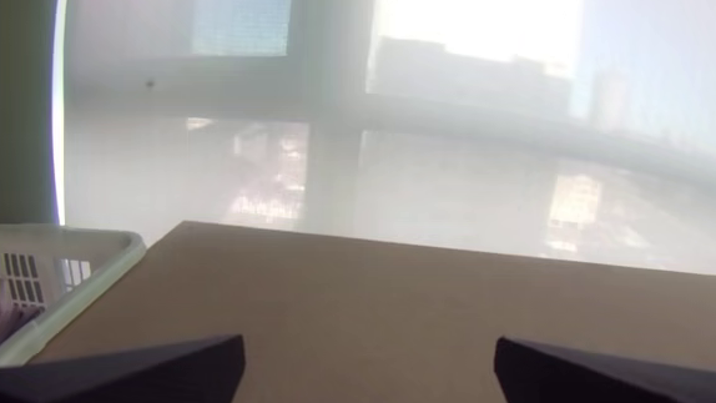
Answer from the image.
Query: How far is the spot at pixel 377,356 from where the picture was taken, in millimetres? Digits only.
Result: 303
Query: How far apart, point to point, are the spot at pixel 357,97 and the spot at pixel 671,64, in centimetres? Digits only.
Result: 55.6
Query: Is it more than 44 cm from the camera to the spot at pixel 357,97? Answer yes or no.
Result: Yes
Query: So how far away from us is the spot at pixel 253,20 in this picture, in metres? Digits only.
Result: 0.618
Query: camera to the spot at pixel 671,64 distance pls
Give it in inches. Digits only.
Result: 22.8
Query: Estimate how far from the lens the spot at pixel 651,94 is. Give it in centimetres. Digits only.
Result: 59.6
